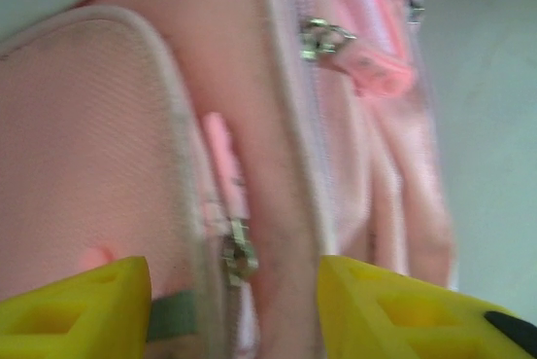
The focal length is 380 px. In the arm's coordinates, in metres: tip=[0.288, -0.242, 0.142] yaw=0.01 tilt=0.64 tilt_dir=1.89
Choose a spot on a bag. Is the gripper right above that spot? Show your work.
Bag: at (42, 163)
Where the gripper would land: (233, 276)
Offset right in the picture ≈ -0.068 m
Offset up in the picture ≈ 0.031 m
Picture right, in the arm's axes = (cos(yaw), sin(yaw)) = (cos(0.01), sin(0.01)) = (1.000, 0.010)
Picture up, in the arm's axes = (-sin(yaw), cos(yaw)) = (-0.010, 1.000)
Move = offset right × picture right + offset up × picture up = -0.068 × (1.000, 0.010) + 0.031 × (-0.010, 1.000) = (-0.068, 0.030) m
Goal = tip + move = (0.288, -0.242) + (-0.068, 0.030) = (0.220, -0.212) m
Distance to move = √((-0.068)² + 0.030²) = 0.074 m
Lined up (within 0.02 m)? 0.074 ≥ 0.02, so no
